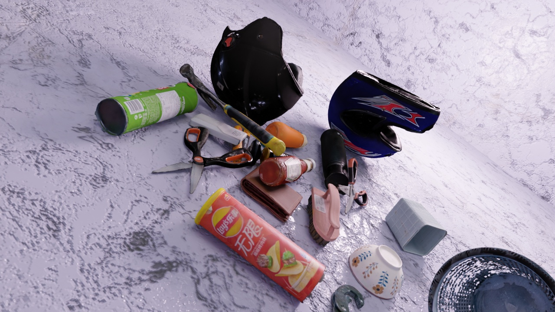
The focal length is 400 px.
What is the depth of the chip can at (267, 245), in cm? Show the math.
Opposite edges: (204, 203), (315, 287)
True span parallel to the image plane ~ 22.3 cm
Apparent span = sqrt((315 - 204)**2 + (287 - 203)**2) = 139 px
Distance = focal length * true span / apparent span = 400 * 22.3 / 139 = 64.2 cm
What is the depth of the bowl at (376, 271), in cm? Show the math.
Opposite edges: (383, 245), (383, 298)
True span parallel to the image plane ~ 10.7 cm
Apparent span = 298 - 245 = 53 px
Distance = focal length * true span / apparent span = 400 * 10.7 / 53 = 80.8 cm
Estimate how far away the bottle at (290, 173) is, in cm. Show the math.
Opposite edges: (258, 174), (315, 165)
True span parallel to the image plane ~ 12.5 cm
Apparent span = sqrt((315 - 258)**2 + (174 - 165)**2) = 58 px
Distance = focal length * true span / apparent span = 400 * 12.5 / 58 = 86.2 cm
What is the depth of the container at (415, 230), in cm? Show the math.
Opposite edges: (393, 207), (434, 248)
True span parallel to the image plane ~ 14.2 cm
Apparent span = sqrt((434 - 393)**2 + (248 - 207)**2) = 58 px
Distance = focal length * true span / apparent span = 400 * 14.2 / 58 = 97.9 cm
